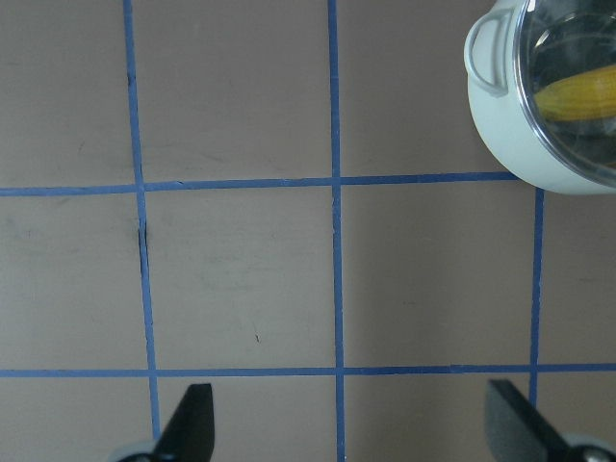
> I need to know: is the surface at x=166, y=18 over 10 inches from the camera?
yes
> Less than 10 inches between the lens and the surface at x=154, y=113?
no
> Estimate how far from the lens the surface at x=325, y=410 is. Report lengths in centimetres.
56 centimetres
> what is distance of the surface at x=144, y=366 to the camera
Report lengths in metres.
0.56 metres
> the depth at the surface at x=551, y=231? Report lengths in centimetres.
52 centimetres
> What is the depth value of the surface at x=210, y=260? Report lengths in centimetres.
54 centimetres
